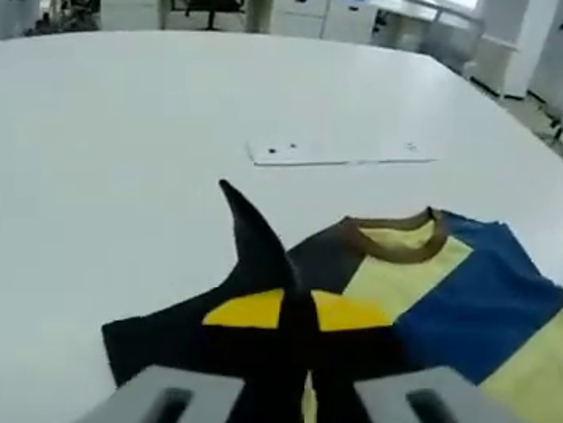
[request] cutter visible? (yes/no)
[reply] No.
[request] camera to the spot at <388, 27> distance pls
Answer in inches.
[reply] 108.2
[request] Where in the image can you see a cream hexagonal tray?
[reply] No cream hexagonal tray visible.
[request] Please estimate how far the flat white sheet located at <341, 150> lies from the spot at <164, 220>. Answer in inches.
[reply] 10.5
